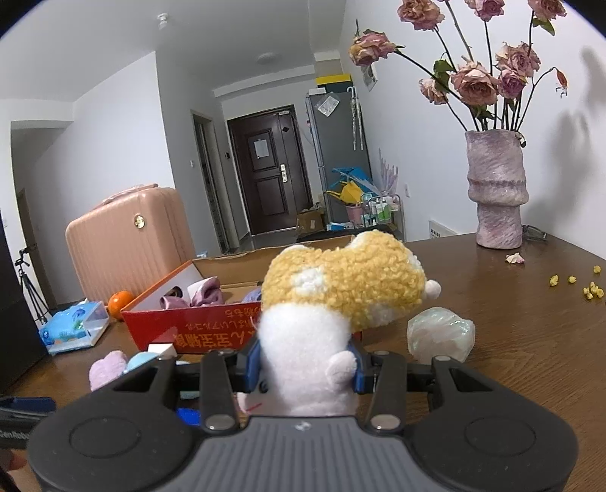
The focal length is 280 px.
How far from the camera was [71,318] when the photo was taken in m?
0.398

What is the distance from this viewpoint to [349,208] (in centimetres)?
274.3

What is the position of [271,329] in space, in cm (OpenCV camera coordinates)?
(-1.5, 2.5, 12.4)

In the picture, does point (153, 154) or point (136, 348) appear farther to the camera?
point (153, 154)

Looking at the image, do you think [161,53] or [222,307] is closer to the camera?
[222,307]

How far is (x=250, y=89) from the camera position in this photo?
391.1 cm

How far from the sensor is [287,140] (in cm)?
435.1

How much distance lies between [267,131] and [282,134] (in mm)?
256

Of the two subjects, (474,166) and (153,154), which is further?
(153,154)

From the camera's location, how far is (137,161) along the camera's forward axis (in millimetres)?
2430

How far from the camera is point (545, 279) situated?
32.4 centimetres

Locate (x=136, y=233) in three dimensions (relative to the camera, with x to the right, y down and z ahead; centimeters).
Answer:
(-34.5, -8.2, 50.2)

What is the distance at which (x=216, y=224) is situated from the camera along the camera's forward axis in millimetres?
3683

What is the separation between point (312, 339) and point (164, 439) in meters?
0.077

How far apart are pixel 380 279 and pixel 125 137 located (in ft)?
10.779

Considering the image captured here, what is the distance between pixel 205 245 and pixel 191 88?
215.8cm

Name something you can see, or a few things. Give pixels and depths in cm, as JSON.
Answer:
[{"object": "yellow-and-white plush toy", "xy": [341, 291], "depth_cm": 13.7}, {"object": "crumpled translucent bag", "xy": [441, 333], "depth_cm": 21.3}]

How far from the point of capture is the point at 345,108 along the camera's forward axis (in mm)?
2616
